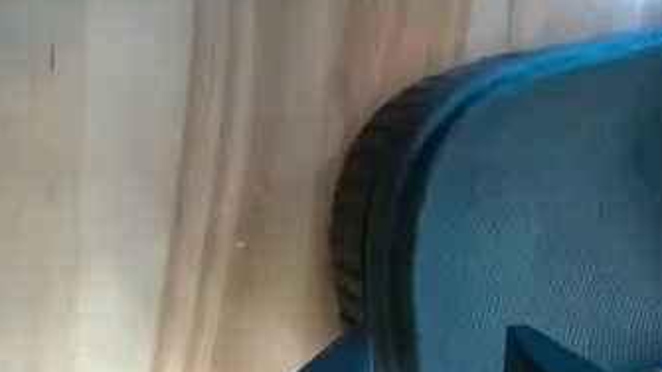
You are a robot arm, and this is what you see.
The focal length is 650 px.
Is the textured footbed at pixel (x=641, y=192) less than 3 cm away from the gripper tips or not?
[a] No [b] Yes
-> a
